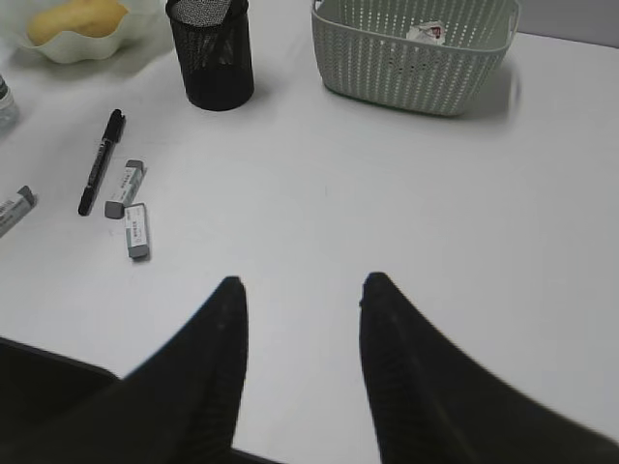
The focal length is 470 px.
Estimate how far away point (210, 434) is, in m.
0.078
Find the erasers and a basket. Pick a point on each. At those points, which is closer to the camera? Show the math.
Erasers: pixel (138, 231), depth ≈ 39.6 cm
Basket: pixel (406, 68), depth ≈ 46.6 cm
Depths: 39.6 < 46.6
Answer: erasers
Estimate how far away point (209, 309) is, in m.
0.098
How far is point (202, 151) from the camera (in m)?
0.471
